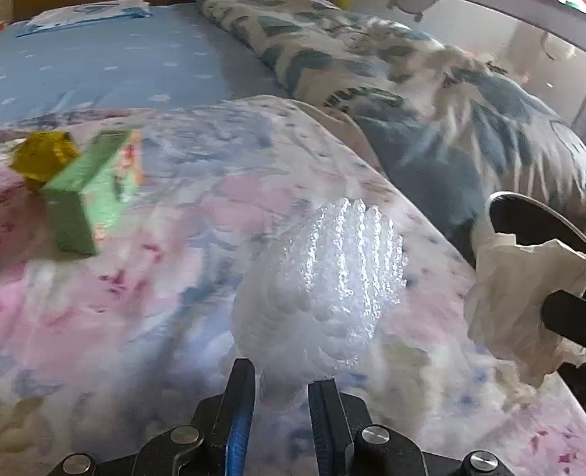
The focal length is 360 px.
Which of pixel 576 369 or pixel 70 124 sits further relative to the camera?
pixel 70 124

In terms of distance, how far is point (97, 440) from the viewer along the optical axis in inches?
4.77

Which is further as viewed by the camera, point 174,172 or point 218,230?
point 174,172

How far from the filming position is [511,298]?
5.20 inches

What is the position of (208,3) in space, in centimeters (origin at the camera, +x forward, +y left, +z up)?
(139.0, 37.6, 111.3)

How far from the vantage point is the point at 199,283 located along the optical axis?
0.650ft

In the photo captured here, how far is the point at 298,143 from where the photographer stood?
34.4 cm

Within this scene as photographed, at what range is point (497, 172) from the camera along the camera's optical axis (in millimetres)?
394

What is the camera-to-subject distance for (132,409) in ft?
0.45

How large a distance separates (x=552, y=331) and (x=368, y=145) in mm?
305

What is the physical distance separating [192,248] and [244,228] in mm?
39

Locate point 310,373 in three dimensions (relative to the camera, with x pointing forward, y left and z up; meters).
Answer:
(0.100, -0.005, -0.039)

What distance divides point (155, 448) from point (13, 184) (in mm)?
294

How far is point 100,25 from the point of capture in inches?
46.83

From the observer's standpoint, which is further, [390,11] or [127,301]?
[390,11]

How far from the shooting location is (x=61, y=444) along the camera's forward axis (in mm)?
114

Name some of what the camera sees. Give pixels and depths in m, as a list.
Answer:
- floral quilt (3, 331): 0.146 m

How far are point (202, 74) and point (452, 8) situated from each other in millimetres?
940
